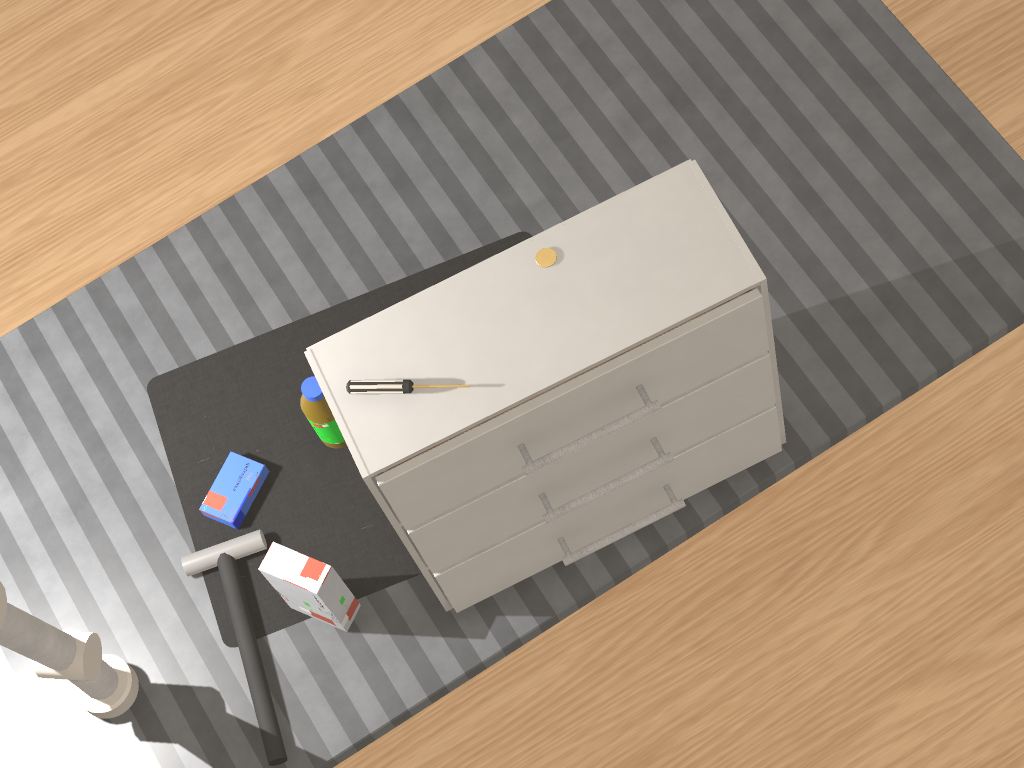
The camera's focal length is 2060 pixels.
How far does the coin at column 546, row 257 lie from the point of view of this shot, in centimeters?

229 cm

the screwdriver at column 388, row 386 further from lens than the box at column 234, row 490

nope

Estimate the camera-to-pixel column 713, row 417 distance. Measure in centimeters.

246 cm

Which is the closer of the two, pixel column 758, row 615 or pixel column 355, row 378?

pixel column 355, row 378

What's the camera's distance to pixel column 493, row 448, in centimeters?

227 cm

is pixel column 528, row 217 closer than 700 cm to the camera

yep

